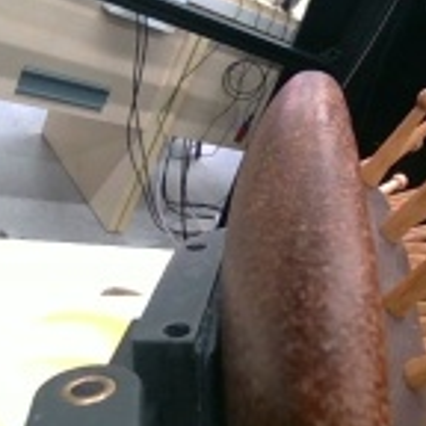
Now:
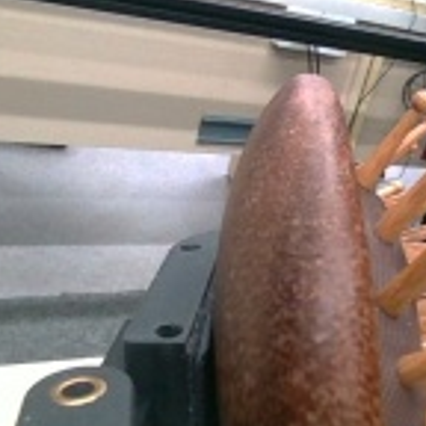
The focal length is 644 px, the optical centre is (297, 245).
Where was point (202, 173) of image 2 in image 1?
[15, 126]
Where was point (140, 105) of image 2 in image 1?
out of view
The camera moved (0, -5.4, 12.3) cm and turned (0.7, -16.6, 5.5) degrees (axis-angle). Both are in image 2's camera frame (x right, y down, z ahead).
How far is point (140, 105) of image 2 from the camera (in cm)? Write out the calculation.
Match in image 1: out of view, so can't triangulate
Depth by eye: about 133.6 cm
